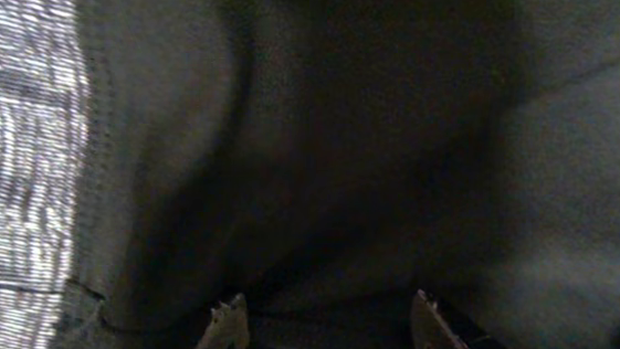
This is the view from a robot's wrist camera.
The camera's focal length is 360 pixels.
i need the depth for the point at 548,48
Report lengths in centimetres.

9.1 cm

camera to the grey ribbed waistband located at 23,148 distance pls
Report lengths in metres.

0.092 m

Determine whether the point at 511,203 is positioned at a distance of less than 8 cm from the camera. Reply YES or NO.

NO

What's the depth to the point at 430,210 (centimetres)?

9.6 cm

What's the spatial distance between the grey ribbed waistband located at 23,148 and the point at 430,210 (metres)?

0.105 m

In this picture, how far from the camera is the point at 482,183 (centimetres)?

9.5 cm

